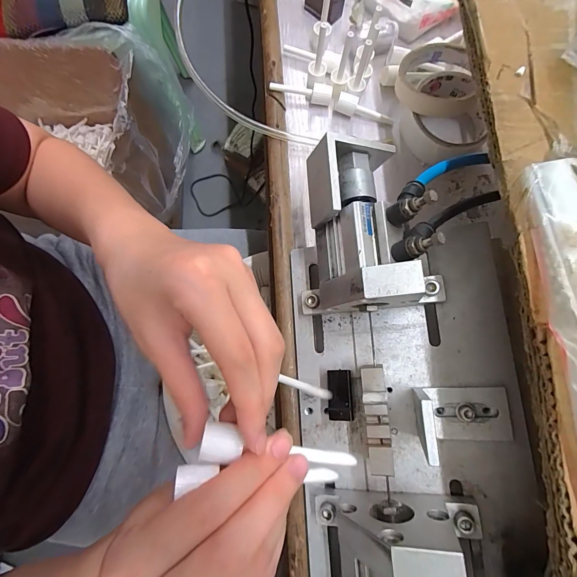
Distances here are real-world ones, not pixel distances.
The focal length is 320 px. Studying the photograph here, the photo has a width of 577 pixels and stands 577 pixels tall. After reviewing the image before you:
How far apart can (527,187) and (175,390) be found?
21.0 cm

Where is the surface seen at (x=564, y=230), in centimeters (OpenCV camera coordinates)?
(13.6, -2.9, 15.6)

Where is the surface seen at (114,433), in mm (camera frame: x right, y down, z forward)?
(-206, 172, 377)

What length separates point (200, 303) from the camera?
135 millimetres

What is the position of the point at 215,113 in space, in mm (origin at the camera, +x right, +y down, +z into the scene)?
(-246, -591, 1071)

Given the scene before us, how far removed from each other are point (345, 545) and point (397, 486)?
5.7 cm

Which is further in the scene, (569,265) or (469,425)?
(469,425)

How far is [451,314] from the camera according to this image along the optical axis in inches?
9.63

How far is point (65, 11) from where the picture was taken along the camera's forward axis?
668 millimetres

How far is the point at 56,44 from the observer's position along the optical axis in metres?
0.643

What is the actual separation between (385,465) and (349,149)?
0.227 meters

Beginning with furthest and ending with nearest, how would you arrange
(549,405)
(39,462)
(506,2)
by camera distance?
(39,462), (506,2), (549,405)

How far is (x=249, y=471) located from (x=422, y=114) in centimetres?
33.5

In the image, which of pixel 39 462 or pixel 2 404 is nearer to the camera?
pixel 2 404

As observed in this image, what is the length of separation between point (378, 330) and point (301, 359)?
6.9 cm

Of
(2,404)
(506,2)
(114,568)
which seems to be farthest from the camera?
(2,404)

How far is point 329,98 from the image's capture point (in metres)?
0.333

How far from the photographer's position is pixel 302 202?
31.8 cm

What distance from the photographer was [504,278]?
253 millimetres

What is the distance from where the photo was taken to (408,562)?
16.7 centimetres

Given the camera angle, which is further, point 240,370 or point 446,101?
point 446,101

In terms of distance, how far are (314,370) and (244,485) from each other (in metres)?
0.135

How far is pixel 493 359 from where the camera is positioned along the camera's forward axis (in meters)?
0.231
